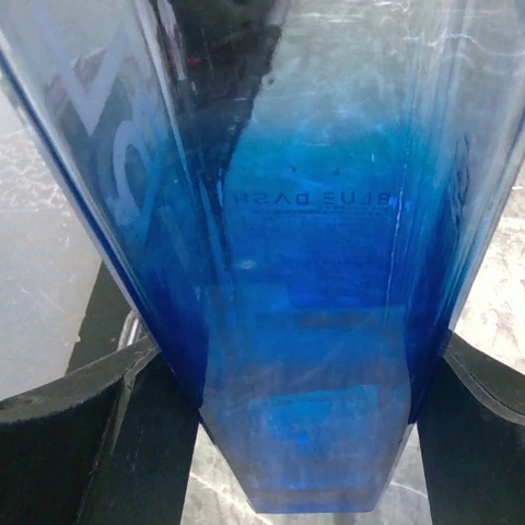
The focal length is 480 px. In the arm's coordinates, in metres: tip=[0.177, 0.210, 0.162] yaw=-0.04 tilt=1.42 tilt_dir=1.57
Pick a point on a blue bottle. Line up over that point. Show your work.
Blue bottle: pixel (286, 139)
Going straight down, the gripper lands at: (392, 424)
Error right in the image ≈ 0.027 m (as if seen from straight overhead; perspective puts the point's pixel left of the landing spot)
Error up in the image ≈ -0.017 m (as if seen from straight overhead; perspective puts the point's pixel above the landing spot)
Image right, in the arm's axes = (cos(yaw), sin(yaw)) = (cos(-0.04), sin(-0.04)) = (0.999, -0.040)
Image up, in the arm's axes = (-sin(yaw), cos(yaw)) = (0.040, 0.999)
Move = error right · image right + error up · image up = 0.027 · (0.999, -0.040) + (-0.017) · (0.040, 0.999) = (0.026, -0.018) m
Goal = tip + move = (0.177, 0.210) + (0.026, -0.018) = (0.203, 0.192) m
Length of the move = √(0.026² + (-0.018)²) = 0.032 m
Lined up already (within 0.02 m)? 0.032 ≥ 0.02, so no
